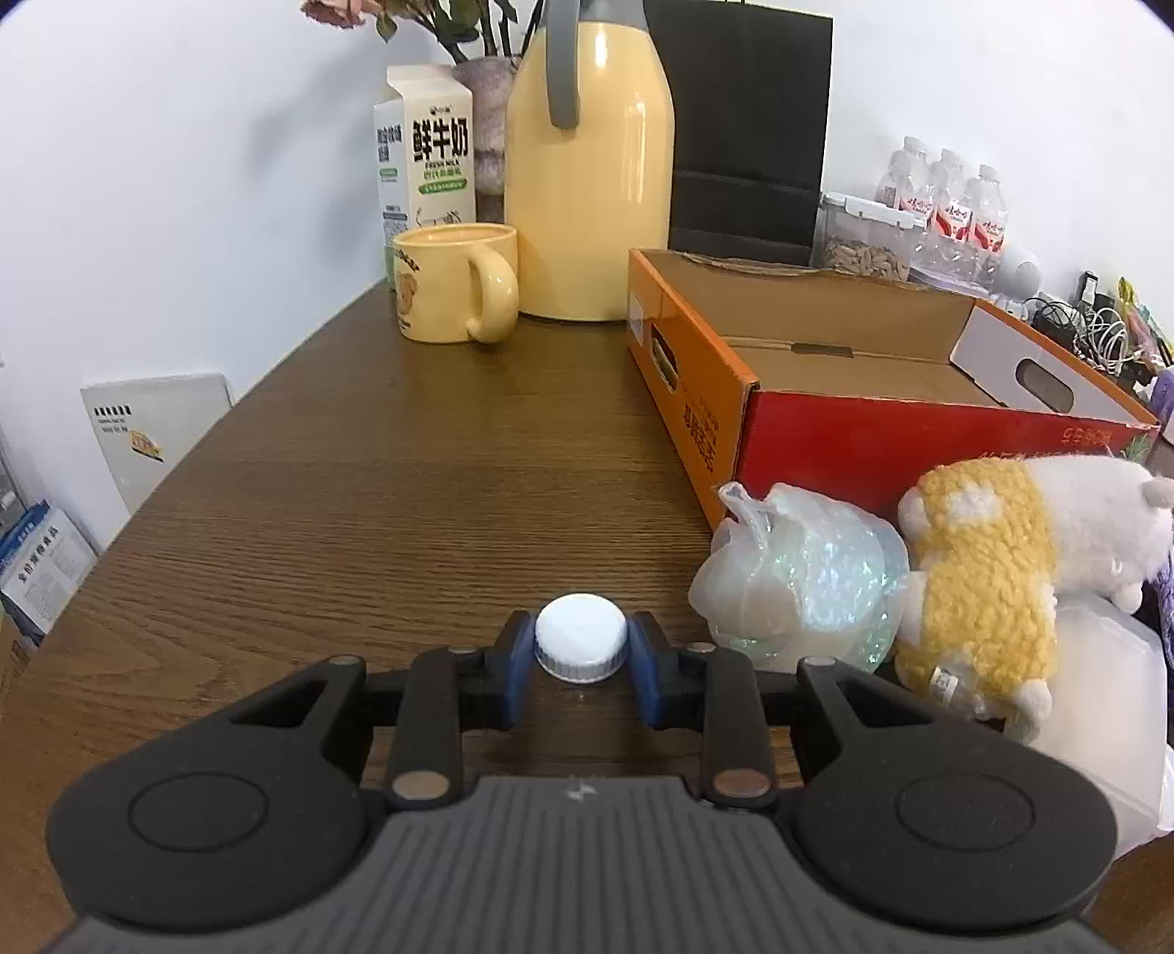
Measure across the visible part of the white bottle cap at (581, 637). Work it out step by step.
Physical size ≈ 2.5 cm
Endpoints: (581, 593), (581, 683)
Apparent size = 683 − 593 = 90 px
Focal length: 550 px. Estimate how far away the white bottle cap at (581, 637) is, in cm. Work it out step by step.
Depth = focal length × physical size ÷ apparent size = 550 × 2.5 ÷ 90 = 15.3 cm
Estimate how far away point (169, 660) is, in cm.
15.1
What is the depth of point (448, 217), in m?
0.454
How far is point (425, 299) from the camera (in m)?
0.362
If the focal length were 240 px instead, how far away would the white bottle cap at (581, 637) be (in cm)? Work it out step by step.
Depth = focal length × physical size ÷ apparent size = 240 × 2.5 ÷ 90 = 6.7 cm
